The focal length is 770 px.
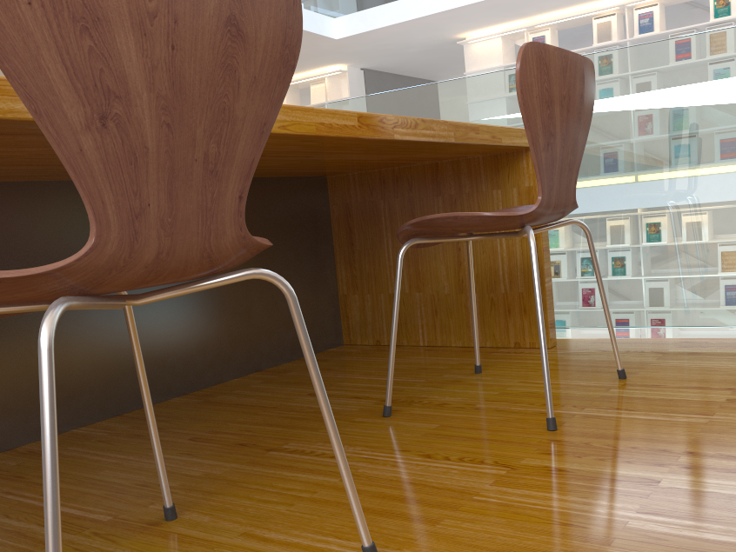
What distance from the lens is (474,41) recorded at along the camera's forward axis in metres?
8.60

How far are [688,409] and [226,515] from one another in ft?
2.82

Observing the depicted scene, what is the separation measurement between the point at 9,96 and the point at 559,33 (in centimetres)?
1034

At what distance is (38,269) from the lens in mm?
645

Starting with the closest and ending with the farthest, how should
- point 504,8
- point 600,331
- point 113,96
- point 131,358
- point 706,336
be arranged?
point 113,96, point 131,358, point 706,336, point 600,331, point 504,8

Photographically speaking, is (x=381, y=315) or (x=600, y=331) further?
(x=600, y=331)

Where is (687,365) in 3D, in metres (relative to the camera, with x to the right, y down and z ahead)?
(0.74, 0.21, 1.76)

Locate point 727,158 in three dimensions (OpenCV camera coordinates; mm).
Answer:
(926, -302, 1965)

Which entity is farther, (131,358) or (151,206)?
(131,358)

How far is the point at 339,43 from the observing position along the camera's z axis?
27.9 feet

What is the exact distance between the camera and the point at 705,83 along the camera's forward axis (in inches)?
77.7

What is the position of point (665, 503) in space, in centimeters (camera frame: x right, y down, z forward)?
(39, 30, 100)

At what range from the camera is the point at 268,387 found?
2.00 metres

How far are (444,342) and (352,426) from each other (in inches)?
33.1

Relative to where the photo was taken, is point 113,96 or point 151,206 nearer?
point 113,96

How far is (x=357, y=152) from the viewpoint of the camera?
5.71 feet

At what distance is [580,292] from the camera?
220cm

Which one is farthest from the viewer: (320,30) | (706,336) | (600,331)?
(320,30)

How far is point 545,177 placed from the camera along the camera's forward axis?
1.46 m

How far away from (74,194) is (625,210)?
1415 millimetres

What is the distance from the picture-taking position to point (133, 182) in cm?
69

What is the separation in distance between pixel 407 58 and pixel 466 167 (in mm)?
7801

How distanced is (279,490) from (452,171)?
1.28m
